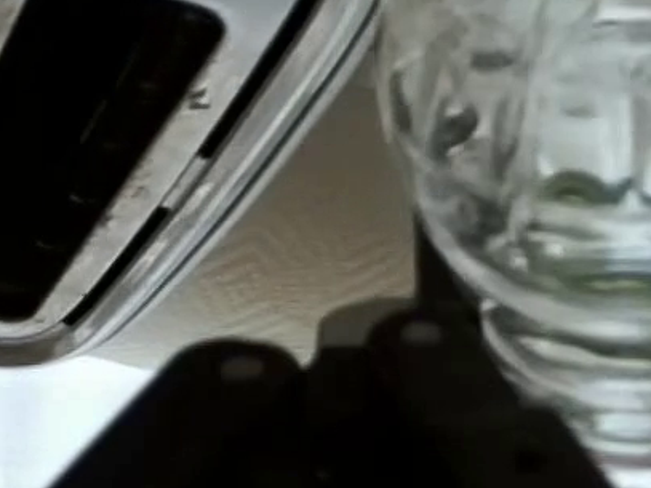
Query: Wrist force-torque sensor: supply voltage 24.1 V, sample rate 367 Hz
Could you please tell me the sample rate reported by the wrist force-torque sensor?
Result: 367 Hz
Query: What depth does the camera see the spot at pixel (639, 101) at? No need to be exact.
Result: Approx. 137 millimetres
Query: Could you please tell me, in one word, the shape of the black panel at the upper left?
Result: Rectangular
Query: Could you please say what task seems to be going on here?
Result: Reaching toward objects on a surface
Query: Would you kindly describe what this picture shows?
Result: A dark gripper is close to a clear, glass-like vessel on the right and a silver-rimmed object with a black panel on the left, with a beige surface between them.
